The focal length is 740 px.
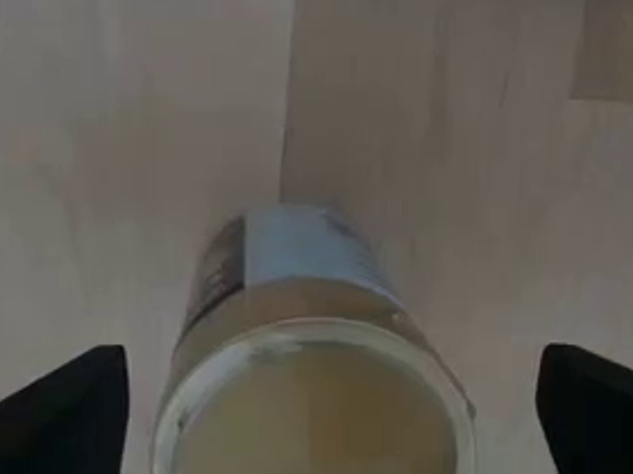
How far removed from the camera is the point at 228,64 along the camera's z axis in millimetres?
222

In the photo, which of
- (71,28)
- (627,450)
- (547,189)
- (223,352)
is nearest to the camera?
(627,450)

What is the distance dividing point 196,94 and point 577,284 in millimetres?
139

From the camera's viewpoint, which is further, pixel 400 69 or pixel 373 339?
pixel 400 69

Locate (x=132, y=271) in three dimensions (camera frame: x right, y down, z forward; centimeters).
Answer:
(-6.0, 1.1, 23.5)

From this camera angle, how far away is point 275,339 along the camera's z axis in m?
0.12

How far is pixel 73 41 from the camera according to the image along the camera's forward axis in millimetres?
216

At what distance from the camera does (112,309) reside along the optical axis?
23.8cm

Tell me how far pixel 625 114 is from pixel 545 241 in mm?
46

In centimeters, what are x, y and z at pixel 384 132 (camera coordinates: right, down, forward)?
(2.1, -3.2, 23.1)

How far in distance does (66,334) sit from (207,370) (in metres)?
0.13

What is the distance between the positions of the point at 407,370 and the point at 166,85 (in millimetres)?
133

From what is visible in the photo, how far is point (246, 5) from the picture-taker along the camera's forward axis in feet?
0.72

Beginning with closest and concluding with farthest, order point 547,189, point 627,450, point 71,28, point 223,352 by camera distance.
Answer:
point 627,450 → point 223,352 → point 71,28 → point 547,189

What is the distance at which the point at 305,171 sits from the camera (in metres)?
0.23

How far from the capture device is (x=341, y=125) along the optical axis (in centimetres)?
22.9

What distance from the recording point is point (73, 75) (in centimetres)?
21.9

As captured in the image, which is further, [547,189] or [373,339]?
[547,189]

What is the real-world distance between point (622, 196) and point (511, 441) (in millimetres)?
92

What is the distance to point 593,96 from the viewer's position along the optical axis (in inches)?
9.21

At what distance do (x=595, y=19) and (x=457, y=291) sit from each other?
3.68 inches

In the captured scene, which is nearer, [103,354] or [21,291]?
[103,354]

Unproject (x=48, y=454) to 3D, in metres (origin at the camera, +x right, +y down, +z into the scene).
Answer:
(-0.028, 0.022, 0.073)
